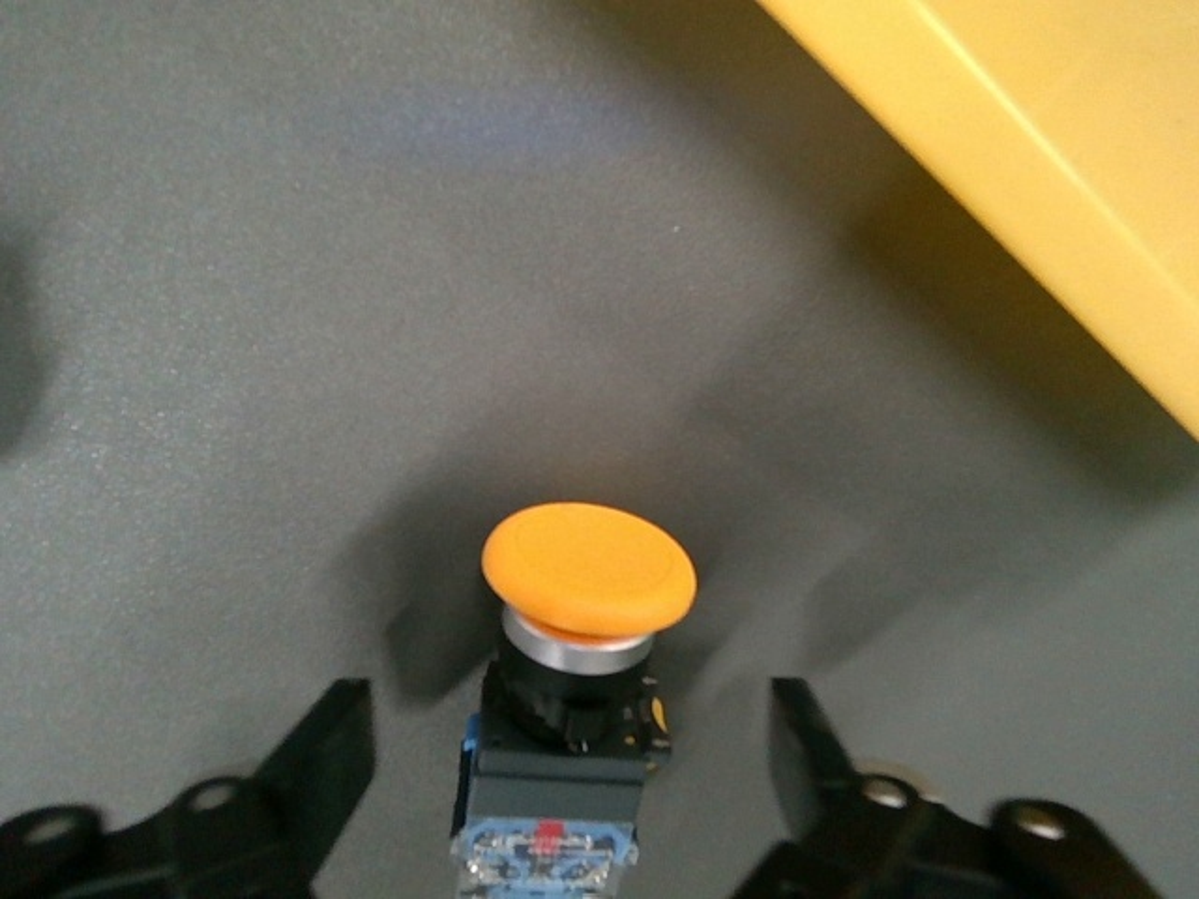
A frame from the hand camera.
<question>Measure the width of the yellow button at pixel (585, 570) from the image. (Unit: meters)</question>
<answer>0.040m wide.</answer>
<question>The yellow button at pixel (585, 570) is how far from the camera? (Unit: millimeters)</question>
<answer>131mm, roughly.</answer>
